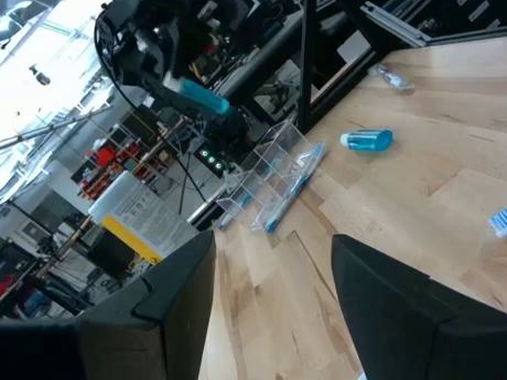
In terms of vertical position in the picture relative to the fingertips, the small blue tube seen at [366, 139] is further up.
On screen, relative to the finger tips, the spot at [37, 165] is higher.
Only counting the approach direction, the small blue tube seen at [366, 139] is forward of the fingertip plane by 11 in.
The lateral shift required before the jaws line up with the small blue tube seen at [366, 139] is 5 in to the right.
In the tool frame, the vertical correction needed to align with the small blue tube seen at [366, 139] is 1 in down.
